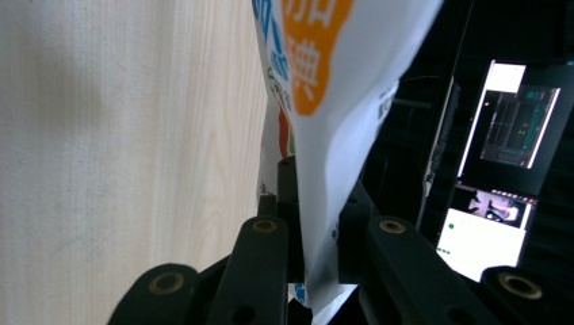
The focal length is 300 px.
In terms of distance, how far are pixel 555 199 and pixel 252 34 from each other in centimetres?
255.0

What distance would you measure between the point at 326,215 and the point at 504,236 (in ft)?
8.012

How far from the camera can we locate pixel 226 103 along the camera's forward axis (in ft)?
0.823

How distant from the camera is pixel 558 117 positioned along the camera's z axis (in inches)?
60.06

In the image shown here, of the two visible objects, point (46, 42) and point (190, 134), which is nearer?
point (46, 42)

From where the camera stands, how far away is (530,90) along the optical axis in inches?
60.68

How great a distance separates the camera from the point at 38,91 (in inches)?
5.45

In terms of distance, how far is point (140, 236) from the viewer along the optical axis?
0.208 m

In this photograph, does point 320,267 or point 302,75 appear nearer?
point 302,75

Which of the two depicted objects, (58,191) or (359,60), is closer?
(359,60)

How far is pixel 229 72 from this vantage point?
0.244 m

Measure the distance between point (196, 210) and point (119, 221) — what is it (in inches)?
2.67

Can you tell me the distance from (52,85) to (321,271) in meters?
0.154

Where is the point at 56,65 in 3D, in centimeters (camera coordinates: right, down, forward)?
(-11.2, -4.7, 14.2)

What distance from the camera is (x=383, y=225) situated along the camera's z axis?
7.4 centimetres

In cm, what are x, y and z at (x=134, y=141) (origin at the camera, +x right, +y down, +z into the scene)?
(-9.7, -1.3, 18.7)

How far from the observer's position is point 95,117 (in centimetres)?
16.3

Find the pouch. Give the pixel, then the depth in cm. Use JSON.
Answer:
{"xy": [337, 102], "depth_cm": 5.4}
